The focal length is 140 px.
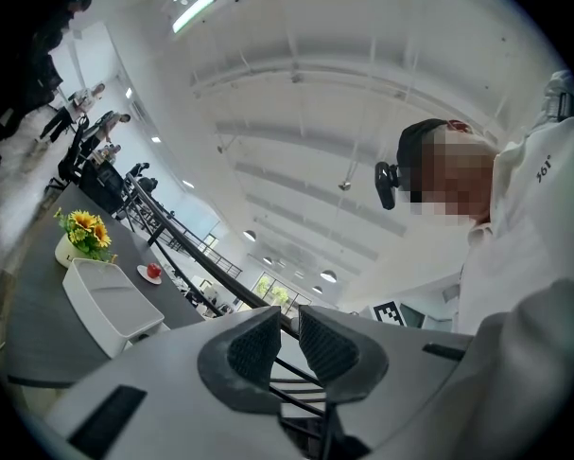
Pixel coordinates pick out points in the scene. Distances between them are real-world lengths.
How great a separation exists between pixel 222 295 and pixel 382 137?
30.919 ft

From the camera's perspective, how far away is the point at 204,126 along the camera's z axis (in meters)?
3.285

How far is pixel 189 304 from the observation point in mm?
713

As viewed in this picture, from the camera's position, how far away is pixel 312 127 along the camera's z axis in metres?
2.323

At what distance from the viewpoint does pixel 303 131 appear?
2465mm

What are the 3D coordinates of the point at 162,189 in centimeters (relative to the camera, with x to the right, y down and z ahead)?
(-633.0, -207.4, 584.8)

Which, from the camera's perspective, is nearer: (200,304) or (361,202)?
(361,202)

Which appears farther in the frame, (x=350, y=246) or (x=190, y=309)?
(x=350, y=246)

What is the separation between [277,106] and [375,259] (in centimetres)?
510.9

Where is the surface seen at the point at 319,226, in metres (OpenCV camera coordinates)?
(1.108, -0.117, 4.851)

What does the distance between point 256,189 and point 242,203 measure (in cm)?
133.4

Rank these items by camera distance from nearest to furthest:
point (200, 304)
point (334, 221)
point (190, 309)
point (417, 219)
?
point (190, 309)
point (417, 219)
point (334, 221)
point (200, 304)

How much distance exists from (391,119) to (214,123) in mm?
4283

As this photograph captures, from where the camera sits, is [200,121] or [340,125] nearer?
[340,125]

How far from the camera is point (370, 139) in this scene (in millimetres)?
1919

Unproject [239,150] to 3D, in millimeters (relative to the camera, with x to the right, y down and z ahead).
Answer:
(-1424, -2405, 3897)

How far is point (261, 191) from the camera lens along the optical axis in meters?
5.090

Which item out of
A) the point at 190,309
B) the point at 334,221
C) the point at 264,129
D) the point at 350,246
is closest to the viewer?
the point at 190,309

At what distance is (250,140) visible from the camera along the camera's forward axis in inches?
132.89

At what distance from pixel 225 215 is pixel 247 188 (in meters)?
1.483

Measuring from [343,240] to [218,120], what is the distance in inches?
208.58

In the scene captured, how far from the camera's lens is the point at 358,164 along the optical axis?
239.1 centimetres

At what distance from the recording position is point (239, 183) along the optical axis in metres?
5.389
